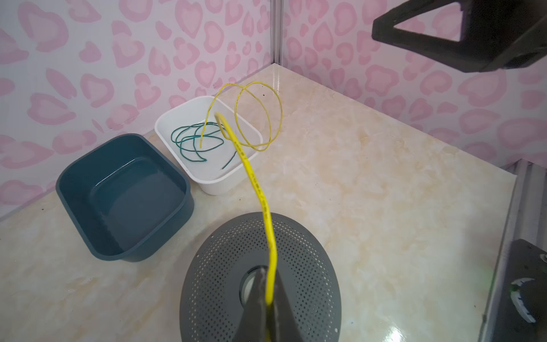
1. what is distance of pixel <118, 114> to the camera
Use mm. A rough figure will do. Leave out the unit.
467
2. Say which is more distant from the camera: pixel <128, 74> or pixel <473, 254>.
pixel <128, 74>
3. Camera distance of pixel <344, 248> (mm)? A rough figure will do. Leave out the unit.
332
4. How much distance separates the camera from pixel <43, 294> (mm)? A rough figure will do. Leave out the unit.
304
